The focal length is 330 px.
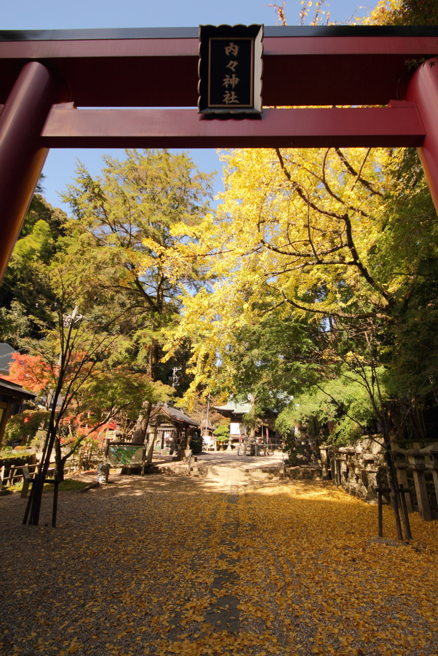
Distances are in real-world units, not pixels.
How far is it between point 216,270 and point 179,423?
15.0 meters

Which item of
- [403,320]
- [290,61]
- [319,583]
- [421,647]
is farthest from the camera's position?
[403,320]

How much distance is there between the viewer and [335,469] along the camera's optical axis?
10.3m

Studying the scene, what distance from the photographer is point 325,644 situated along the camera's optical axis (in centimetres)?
248

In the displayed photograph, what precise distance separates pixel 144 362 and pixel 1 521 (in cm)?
957

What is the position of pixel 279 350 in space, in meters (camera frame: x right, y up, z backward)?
(1.78, -0.67, -9.74)

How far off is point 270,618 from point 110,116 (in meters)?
4.59

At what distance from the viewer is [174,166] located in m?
14.6

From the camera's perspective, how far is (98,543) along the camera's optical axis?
4878 millimetres

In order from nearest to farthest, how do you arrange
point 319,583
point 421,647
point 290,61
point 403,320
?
point 421,647 → point 290,61 → point 319,583 → point 403,320

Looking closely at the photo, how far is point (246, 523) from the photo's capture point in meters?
6.28

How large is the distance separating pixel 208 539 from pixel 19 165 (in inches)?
216

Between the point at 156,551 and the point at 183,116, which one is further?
the point at 156,551

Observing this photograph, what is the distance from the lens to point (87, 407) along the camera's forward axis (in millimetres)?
9716

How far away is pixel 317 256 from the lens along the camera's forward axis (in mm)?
6124

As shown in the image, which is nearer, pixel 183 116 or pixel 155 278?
pixel 183 116

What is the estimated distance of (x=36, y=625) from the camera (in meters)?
2.70

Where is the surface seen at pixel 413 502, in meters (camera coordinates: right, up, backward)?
(3.94, -3.53, -6.65)

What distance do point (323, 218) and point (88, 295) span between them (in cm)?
890

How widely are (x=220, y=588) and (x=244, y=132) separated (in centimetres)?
449

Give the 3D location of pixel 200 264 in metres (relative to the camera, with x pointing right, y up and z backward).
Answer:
(-0.48, 1.65, -8.70)

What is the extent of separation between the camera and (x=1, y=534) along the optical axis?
5041mm

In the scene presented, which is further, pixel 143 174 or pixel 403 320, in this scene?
pixel 143 174
